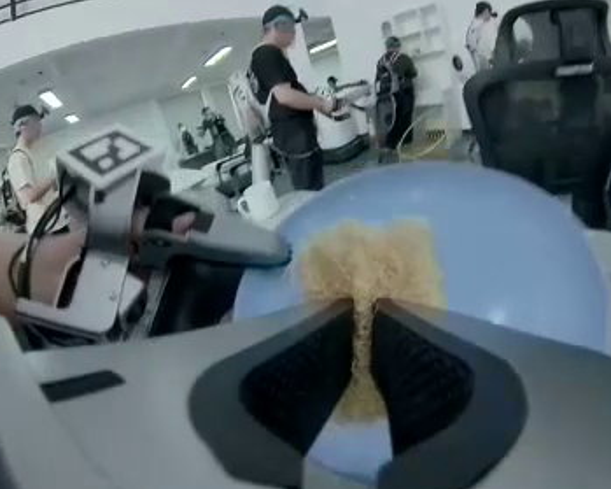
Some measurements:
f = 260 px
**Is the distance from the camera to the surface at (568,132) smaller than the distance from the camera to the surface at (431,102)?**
yes

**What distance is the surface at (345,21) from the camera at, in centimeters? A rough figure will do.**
305

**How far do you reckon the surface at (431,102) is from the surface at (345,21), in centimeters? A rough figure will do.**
191

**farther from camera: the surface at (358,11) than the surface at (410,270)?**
yes

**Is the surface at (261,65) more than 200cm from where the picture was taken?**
no

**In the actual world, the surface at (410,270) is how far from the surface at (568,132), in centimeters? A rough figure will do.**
72

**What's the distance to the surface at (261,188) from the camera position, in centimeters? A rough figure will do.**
81

